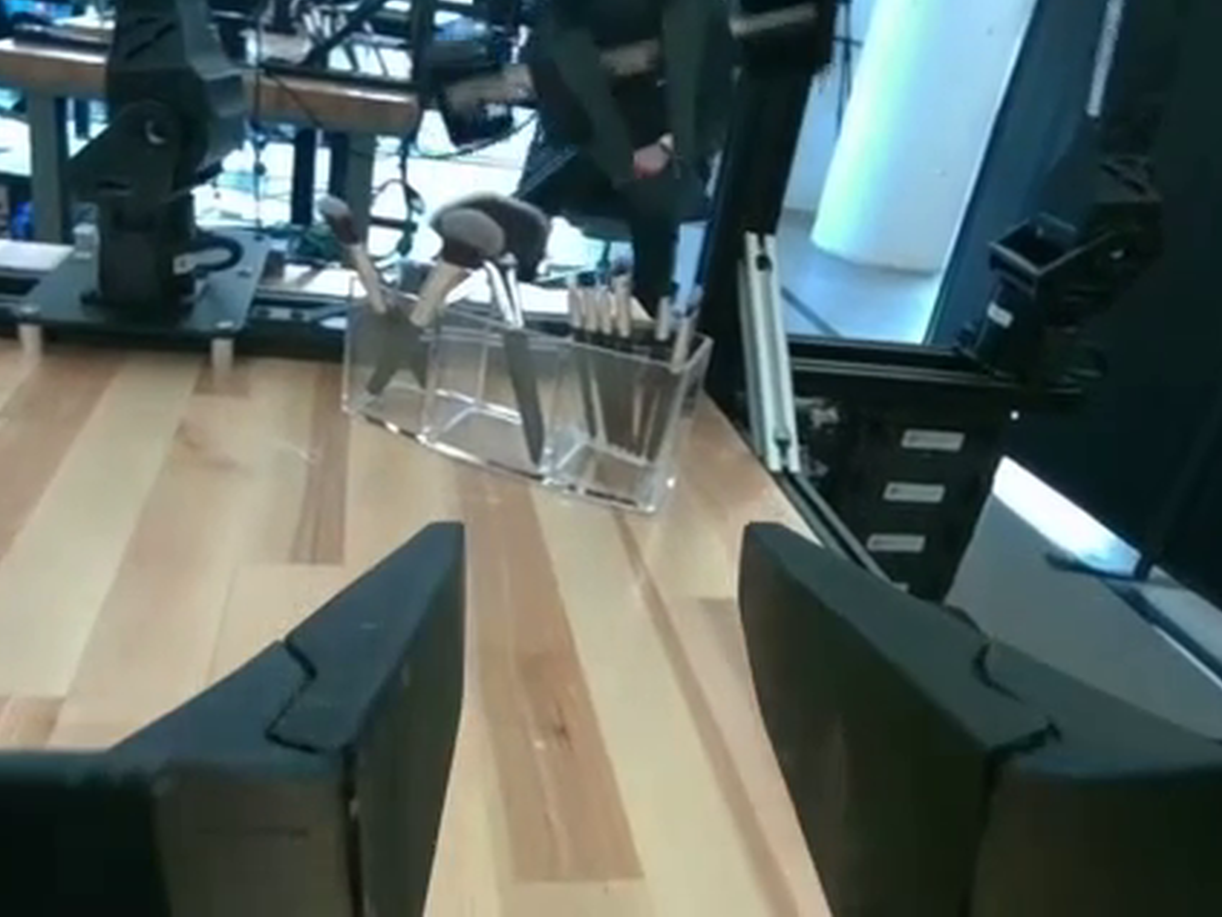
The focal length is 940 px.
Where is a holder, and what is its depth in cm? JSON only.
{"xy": [540, 408], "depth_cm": 48.0}
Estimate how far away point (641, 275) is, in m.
0.451
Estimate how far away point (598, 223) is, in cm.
44.1
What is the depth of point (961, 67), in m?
3.225
